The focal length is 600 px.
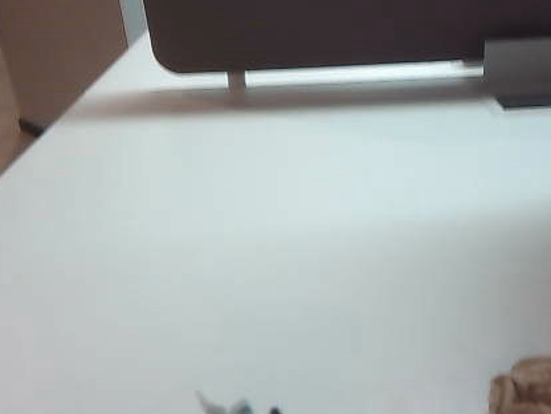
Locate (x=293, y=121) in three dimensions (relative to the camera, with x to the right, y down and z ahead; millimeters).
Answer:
(20, -97, 680)

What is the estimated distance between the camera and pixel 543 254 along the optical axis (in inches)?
16.29

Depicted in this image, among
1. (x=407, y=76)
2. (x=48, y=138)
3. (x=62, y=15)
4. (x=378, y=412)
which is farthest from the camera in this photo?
(x=62, y=15)

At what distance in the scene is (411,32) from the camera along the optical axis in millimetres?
743

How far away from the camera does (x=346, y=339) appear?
14.01 inches

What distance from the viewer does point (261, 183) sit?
0.548 meters

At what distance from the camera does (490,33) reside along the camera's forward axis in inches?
29.04

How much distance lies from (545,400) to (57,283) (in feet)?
1.058

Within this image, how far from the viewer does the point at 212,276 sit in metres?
0.426

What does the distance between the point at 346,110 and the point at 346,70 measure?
0.158 meters

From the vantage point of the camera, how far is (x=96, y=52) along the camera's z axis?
2168mm

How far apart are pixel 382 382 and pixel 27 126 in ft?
9.208

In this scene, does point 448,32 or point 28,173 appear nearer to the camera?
point 28,173

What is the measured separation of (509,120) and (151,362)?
0.467m

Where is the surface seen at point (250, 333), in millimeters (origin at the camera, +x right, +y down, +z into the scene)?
(-15, 77, 369)

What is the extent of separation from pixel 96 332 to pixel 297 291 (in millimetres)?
128

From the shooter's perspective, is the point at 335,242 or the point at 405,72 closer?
the point at 335,242

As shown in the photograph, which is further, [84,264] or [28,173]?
[28,173]

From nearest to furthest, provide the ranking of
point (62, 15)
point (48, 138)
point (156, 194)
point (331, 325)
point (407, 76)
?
point (331, 325)
point (156, 194)
point (48, 138)
point (407, 76)
point (62, 15)

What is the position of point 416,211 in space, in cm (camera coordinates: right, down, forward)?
(11.5, 0.4, 48.1)

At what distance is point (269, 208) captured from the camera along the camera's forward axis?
1.651ft

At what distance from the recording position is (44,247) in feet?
1.576

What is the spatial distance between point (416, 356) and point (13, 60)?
2661mm
